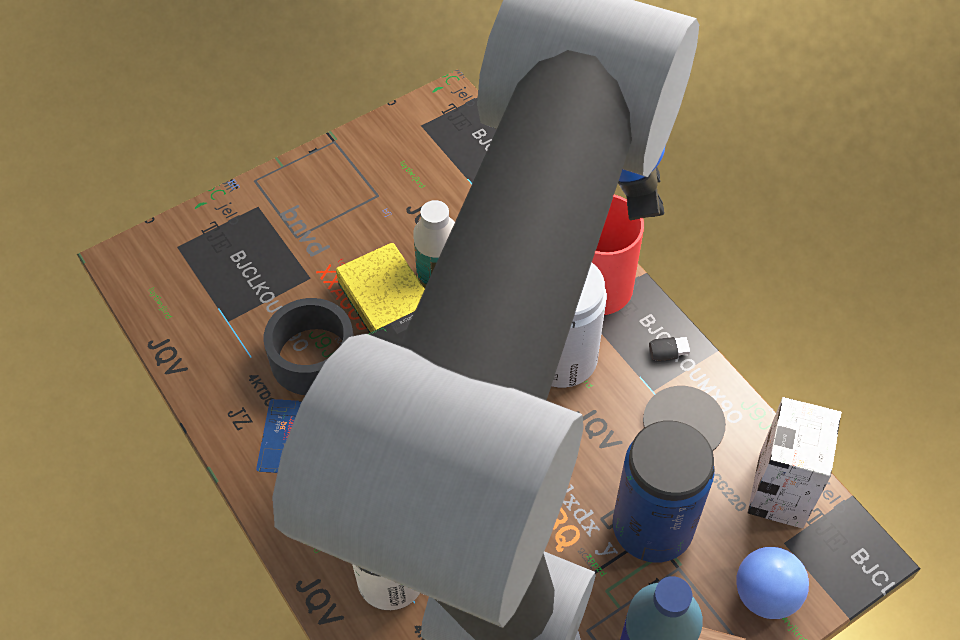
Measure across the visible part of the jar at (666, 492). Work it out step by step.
Actual size ≈ 7.8 cm
Edge pixels: (620, 480), (705, 502)
Size in pixels = √((705 − 620)² + (502 − 480)²) = 88 px
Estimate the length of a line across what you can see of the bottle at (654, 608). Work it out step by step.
Actual size ≈ 5.8 cm
Edge pixels: (629, 608), (699, 608)
Size in pixels = 699 − 629 = 70 px
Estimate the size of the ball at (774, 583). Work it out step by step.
Actual size ≈ 6.5 cm
Edge pixels: (736, 583), (808, 583)
Size in pixels = 808 − 736 = 72 px
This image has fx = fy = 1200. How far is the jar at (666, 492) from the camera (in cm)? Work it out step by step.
Depth = focal length × actual size ÷ size in pixels = 1200 × 7.8 ÷ 88 = 106.4 cm
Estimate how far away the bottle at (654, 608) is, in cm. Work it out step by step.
Depth = focal length × actual size ÷ size in pixels = 1200 × 5.8 ÷ 70 = 99.4 cm
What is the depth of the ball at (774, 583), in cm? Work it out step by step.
Depth = focal length × actual size ÷ size in pixels = 1200 × 6.5 ÷ 72 = 108.3 cm
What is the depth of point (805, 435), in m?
1.123
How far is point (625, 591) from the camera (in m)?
1.165
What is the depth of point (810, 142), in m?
2.696
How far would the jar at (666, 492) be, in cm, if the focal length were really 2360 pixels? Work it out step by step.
Depth = focal length × actual size ÷ size in pixels = 2360 × 7.8 ÷ 88 = 209.2 cm
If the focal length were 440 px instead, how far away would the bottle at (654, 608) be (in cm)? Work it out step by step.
Depth = focal length × actual size ÷ size in pixels = 440 × 5.8 ÷ 70 = 36.5 cm
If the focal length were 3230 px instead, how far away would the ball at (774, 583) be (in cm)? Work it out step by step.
Depth = focal length × actual size ÷ size in pixels = 3230 × 6.5 ÷ 72 = 291.6 cm
